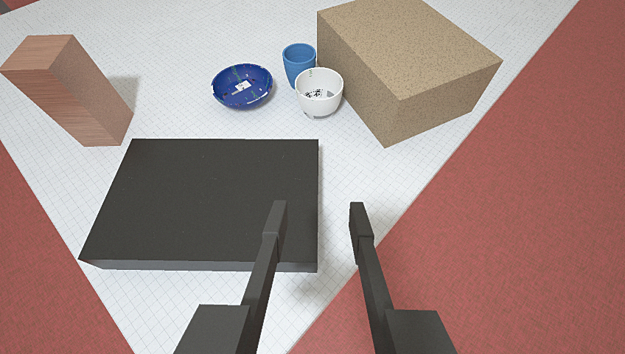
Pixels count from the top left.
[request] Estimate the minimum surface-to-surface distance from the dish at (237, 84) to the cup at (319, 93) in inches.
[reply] ~1.7 inches.
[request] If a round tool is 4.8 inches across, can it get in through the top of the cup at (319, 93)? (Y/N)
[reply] N.
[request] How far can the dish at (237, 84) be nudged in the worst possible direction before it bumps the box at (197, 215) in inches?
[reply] ~3.0 inches.
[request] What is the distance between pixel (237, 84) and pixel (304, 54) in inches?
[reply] ~4.7 inches.
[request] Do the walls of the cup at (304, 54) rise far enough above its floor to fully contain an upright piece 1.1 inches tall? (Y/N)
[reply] Y.
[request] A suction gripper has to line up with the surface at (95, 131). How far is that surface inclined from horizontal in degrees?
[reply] ~90°.
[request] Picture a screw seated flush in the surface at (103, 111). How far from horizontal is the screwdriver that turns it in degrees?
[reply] ~0°.
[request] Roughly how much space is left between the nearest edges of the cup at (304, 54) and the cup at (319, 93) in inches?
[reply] ~0.3 inches.
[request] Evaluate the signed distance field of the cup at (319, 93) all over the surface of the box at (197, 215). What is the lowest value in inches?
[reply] ~2.3 inches.
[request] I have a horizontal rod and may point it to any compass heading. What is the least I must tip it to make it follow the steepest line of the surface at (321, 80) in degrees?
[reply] ~82°.
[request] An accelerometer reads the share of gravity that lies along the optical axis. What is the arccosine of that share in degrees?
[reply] ~32°.
